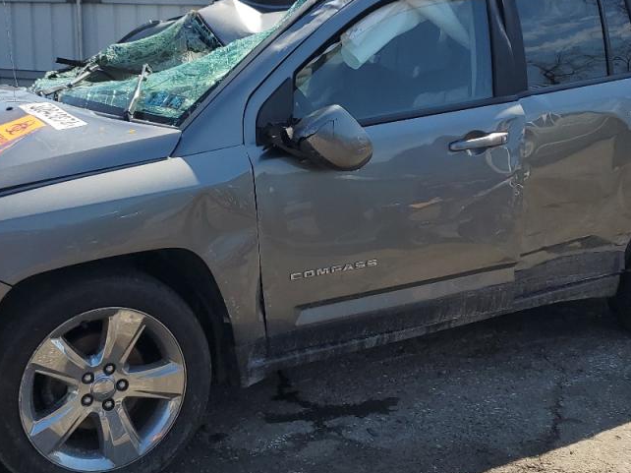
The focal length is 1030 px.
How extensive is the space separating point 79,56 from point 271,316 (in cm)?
1036

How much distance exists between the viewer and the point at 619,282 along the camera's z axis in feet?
16.0

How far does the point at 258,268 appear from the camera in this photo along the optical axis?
360 centimetres

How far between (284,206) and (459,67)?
1045 mm

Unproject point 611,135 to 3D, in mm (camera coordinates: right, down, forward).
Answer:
(1259, -432, 4457)

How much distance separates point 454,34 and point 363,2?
462 millimetres

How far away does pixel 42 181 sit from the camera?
3.27m

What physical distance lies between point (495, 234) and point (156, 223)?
149cm

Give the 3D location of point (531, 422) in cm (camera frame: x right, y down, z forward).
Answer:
(85, 74, 414)

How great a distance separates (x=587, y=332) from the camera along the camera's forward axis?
512 cm

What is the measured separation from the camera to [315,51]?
12.5 feet

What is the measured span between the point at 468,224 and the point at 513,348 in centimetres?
107

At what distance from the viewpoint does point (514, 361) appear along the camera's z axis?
15.6ft

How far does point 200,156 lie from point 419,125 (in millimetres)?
912

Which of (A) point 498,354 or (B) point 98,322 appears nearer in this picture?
(B) point 98,322

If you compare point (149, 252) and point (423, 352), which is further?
point (423, 352)

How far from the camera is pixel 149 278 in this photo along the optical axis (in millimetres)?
3433

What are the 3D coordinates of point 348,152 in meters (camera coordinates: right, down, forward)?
(0.11, -0.29, 3.57)

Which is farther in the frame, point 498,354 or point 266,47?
point 498,354

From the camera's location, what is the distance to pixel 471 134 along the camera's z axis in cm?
404

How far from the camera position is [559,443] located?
3962mm
